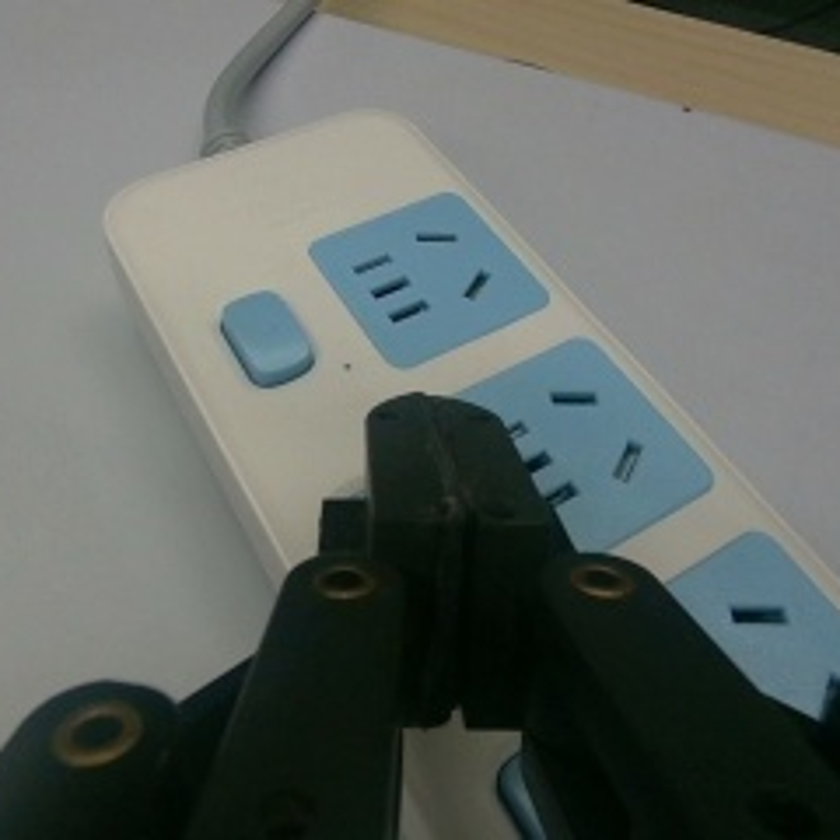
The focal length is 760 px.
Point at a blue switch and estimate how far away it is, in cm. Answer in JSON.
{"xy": [267, 337], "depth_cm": 12.8}
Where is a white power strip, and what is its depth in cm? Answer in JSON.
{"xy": [372, 334], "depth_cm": 13.1}
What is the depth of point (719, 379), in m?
0.17
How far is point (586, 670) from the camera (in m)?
0.06
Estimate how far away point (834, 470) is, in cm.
15.4
